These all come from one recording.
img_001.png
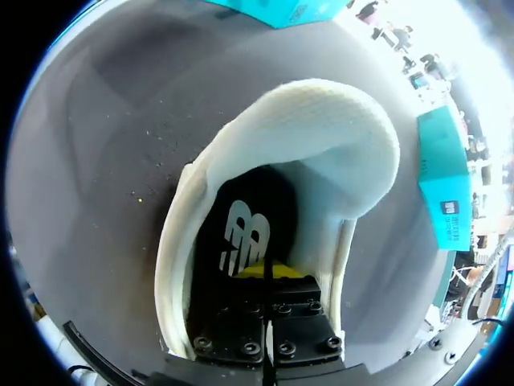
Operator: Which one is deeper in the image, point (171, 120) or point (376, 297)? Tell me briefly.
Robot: Of point (376, 297) and point (171, 120), the one farther from the camera is point (376, 297).
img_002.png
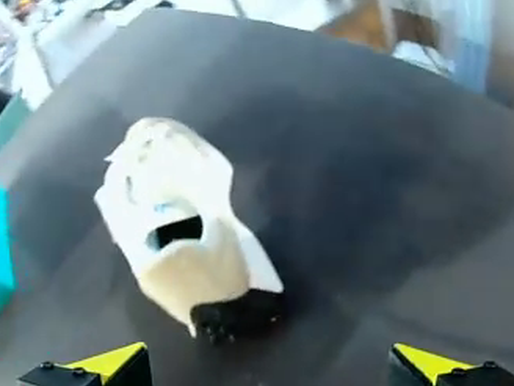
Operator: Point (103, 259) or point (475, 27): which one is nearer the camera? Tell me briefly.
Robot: Between point (103, 259) and point (475, 27), the one that comes first in depth is point (103, 259).
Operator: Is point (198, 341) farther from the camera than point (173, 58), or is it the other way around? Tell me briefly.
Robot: Of the two, point (198, 341) and point (173, 58), the farther is point (173, 58).
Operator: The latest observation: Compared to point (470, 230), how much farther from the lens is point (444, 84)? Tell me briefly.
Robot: Depth-wise, point (444, 84) exceeds point (470, 230) by 3.6 in.
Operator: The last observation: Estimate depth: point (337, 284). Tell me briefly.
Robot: Point (337, 284) is at a depth of 10.4 in.
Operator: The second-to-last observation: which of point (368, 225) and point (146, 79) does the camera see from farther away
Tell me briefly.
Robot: Of the pair point (368, 225) and point (146, 79), the one farther out is point (368, 225).
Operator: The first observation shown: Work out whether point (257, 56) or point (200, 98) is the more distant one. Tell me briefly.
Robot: Comparing how far point (257, 56) and point (200, 98) are from the camera, the farther is point (257, 56).
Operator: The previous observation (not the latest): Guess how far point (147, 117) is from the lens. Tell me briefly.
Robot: The range from the camera to point (147, 117) is 4.5 in.
